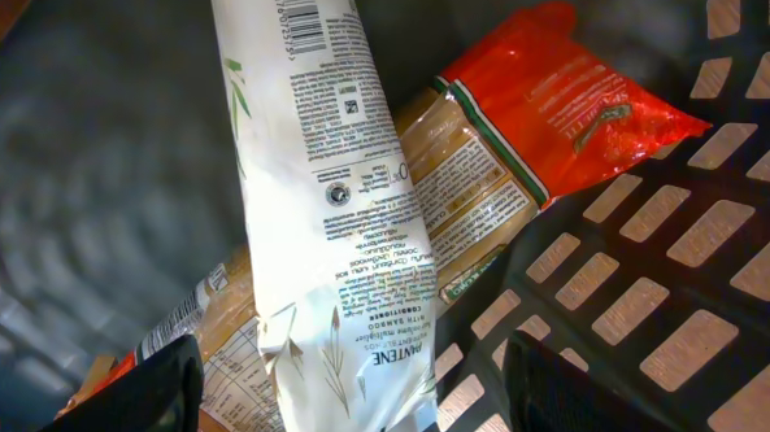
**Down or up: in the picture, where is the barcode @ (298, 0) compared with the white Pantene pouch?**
up

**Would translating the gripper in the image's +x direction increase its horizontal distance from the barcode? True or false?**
True.

